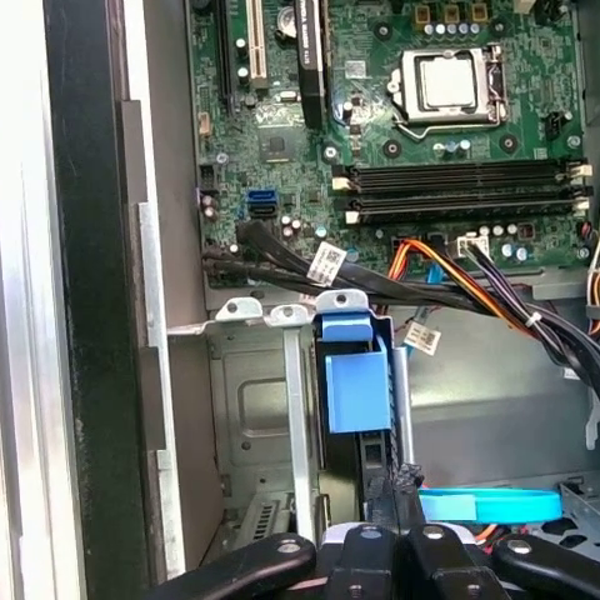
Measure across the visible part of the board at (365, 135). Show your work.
Real size ≈ 24.3 cm
Endpoints: (198, 135), (581, 135)
Size in pixels = 581 − 198 = 383 px
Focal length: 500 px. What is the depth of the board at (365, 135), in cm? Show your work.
Distance from the camera = focal length × real size ÷ size in pixels = 500 × 24.3 ÷ 383 = 31.7 cm
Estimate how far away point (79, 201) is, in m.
0.143
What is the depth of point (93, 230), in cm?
14.3
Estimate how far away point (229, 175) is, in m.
0.300
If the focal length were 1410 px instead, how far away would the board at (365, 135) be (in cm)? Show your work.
Distance from the camera = focal length × real size ÷ size in pixels = 1410 × 24.3 ÷ 383 = 89.5 cm
